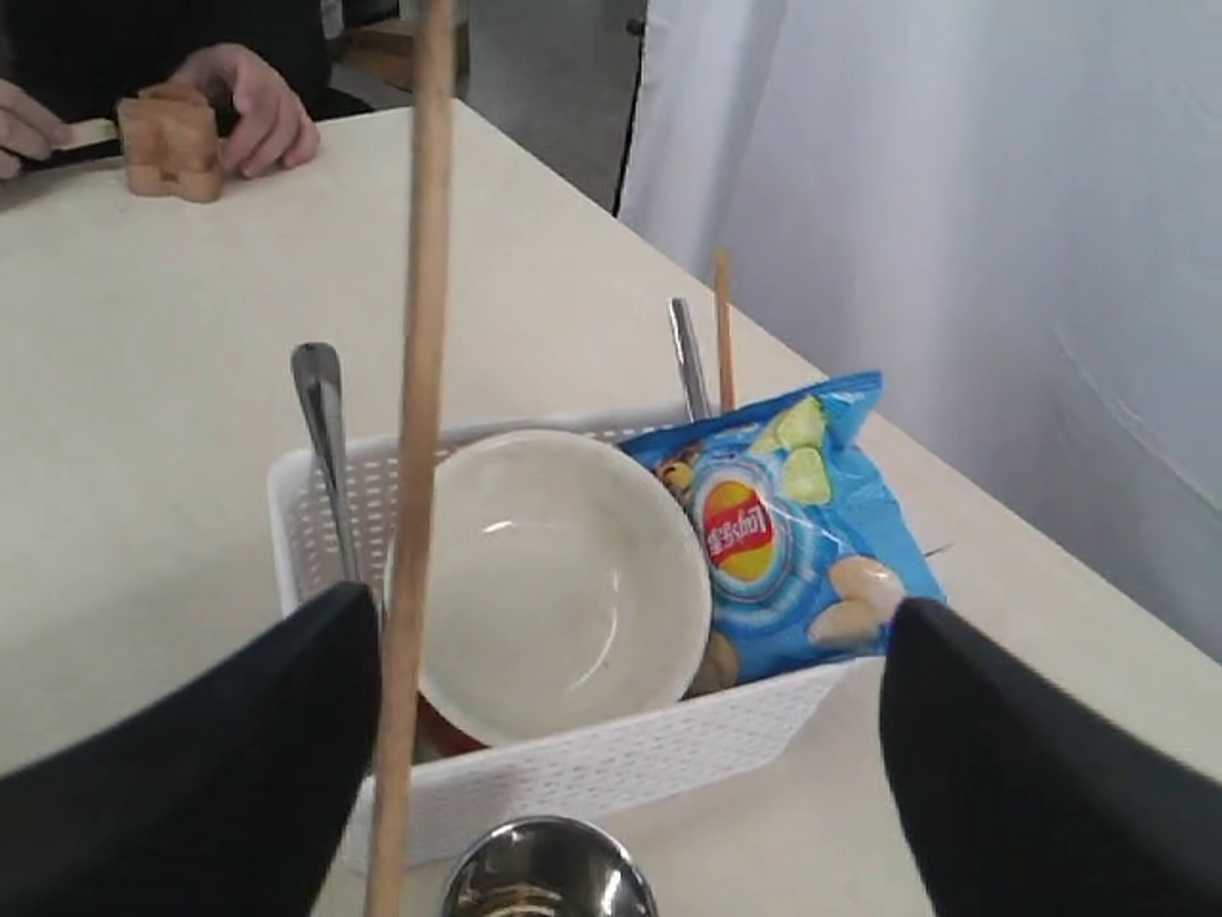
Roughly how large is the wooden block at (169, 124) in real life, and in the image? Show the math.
Actual size ≈ 7.1 cm
Endpoints: (166, 85), (176, 195)
Size in the image = √((176 - 166)² + (195 - 85)²) = 110 px
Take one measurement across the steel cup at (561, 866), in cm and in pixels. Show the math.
Actual size ≈ 5.7 cm
Endpoints: (459, 866), (636, 866)
Size in the image = 636 - 459 = 177 px
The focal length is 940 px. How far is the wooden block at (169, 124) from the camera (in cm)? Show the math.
Distance from the camera = focal length × actual size / size in the image = 940 × 7.1 / 110 = 60.7 cm
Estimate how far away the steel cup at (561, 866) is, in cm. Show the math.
Distance from the camera = focal length × actual size / size in the image = 940 × 5.7 / 177 = 30.3 cm
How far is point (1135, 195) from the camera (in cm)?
69.7
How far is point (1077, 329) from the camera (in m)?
0.761
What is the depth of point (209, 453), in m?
0.491
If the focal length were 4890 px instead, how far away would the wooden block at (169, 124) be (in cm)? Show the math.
Distance from the camera = focal length × actual size / size in the image = 4890 × 7.1 / 110 = 315.6 cm
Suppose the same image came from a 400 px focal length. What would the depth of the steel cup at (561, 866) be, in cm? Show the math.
Distance from the camera = focal length × actual size / size in the image = 400 × 5.7 / 177 = 12.9 cm
